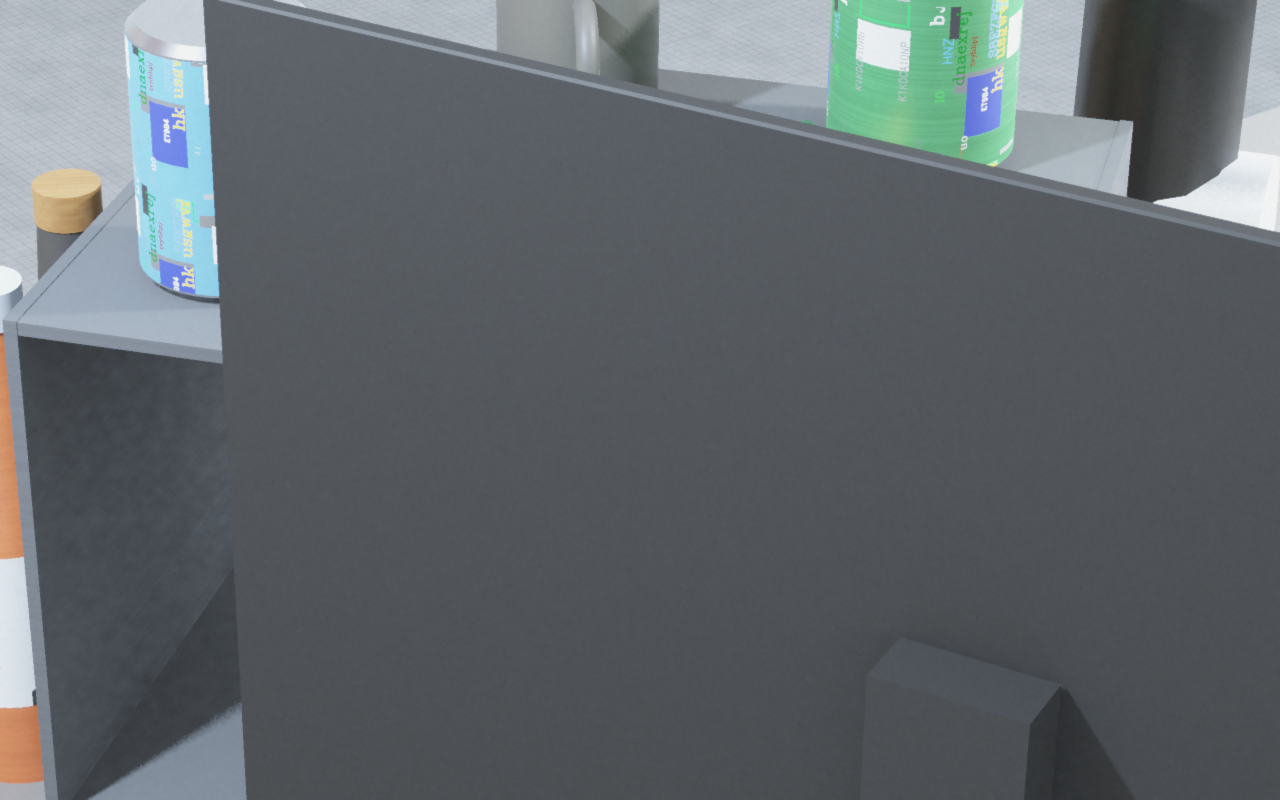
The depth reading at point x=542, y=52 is 1.445 m.
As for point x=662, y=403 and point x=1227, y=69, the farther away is point x=1227, y=69.
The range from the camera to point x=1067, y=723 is 1.052 m.
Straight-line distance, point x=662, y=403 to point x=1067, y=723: 0.163 m.
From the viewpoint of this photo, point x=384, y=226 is 1.100 m away.
